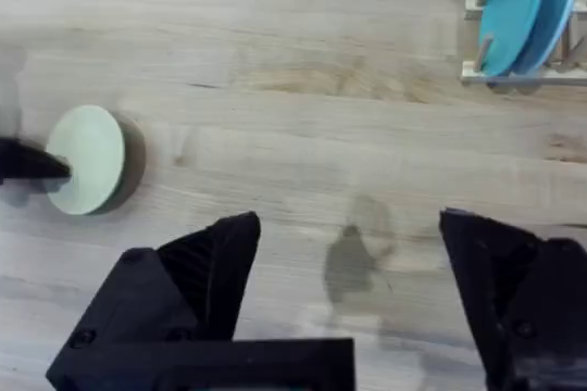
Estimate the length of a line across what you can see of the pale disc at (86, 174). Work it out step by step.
Actual size ≈ 11.5 cm
Edges: (83, 107), (88, 213)
Apparent size = √((88 - 83)² + (213 - 107)²) = 106 px
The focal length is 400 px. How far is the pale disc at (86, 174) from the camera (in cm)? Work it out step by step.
Distance from the camera = focal length × actual size / apparent size = 400 × 11.5 / 106 = 43.4 cm
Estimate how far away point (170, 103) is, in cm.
42.9
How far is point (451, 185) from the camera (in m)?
0.38
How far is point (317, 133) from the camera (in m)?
0.40
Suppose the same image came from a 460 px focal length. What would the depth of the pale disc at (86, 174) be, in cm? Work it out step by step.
Distance from the camera = focal length × actual size / apparent size = 460 × 11.5 / 106 = 49.9 cm
